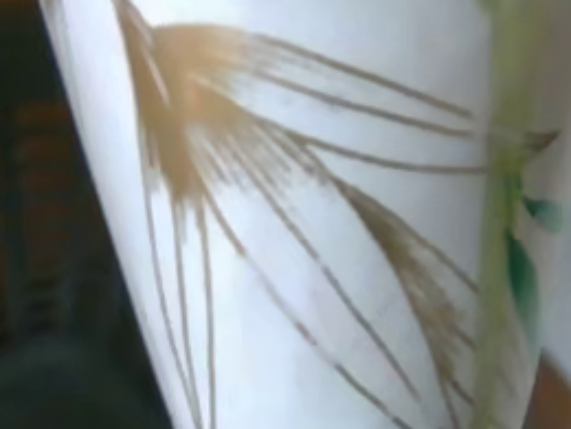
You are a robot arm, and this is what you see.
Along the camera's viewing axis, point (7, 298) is 43 cm out.
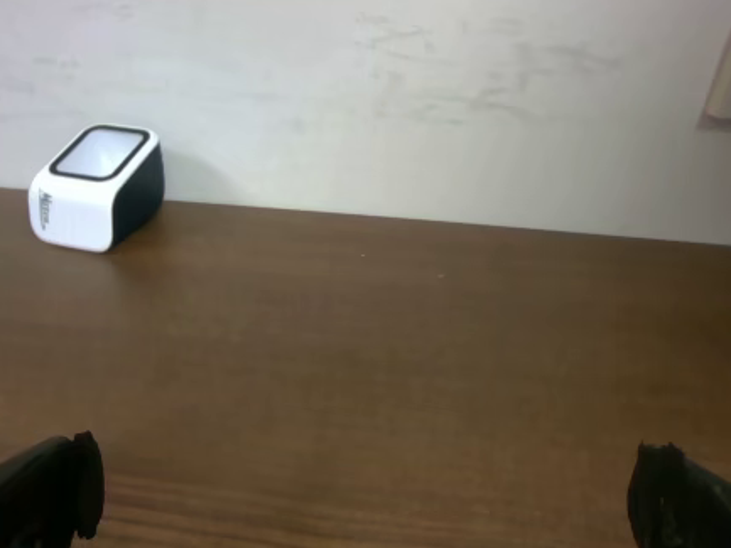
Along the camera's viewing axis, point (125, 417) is 33 cm out.
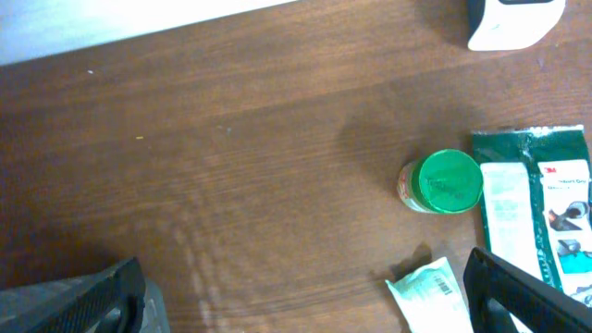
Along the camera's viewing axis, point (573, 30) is 41 cm out.
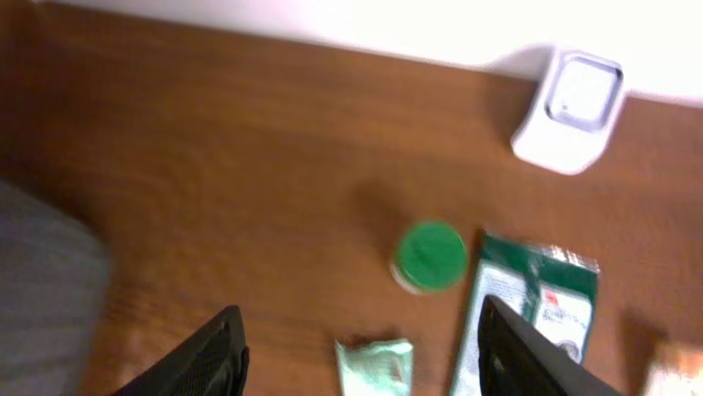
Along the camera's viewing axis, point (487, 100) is 50 cm out.
